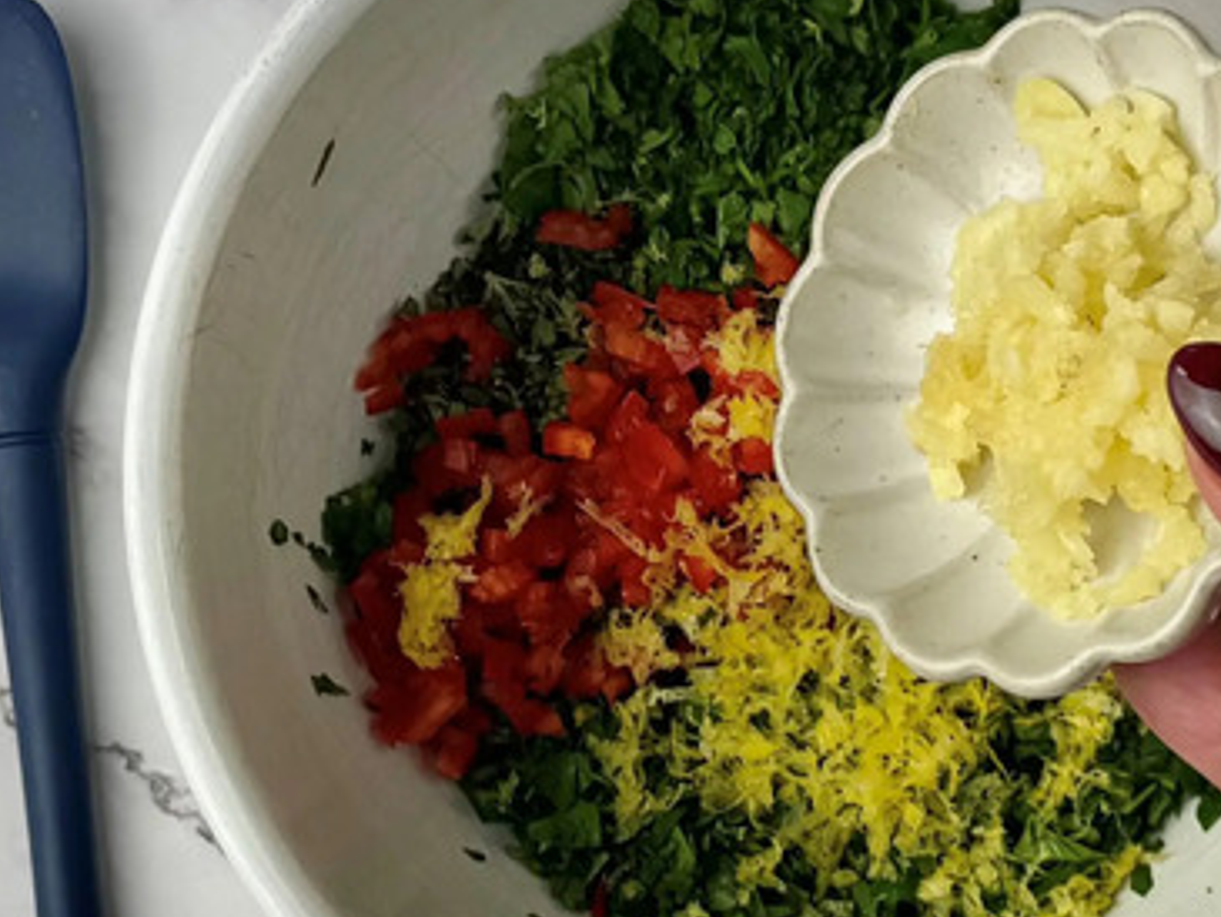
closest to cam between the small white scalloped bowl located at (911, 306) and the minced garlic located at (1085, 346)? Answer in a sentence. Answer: Measured from the camera, the closer of the small white scalloped bowl located at (911, 306) and the minced garlic located at (1085, 346) is the minced garlic.
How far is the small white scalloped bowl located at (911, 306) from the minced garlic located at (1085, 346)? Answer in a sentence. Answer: The straight-line distance between the small white scalloped bowl located at (911, 306) and the minced garlic located at (1085, 346) is 0.050 m.
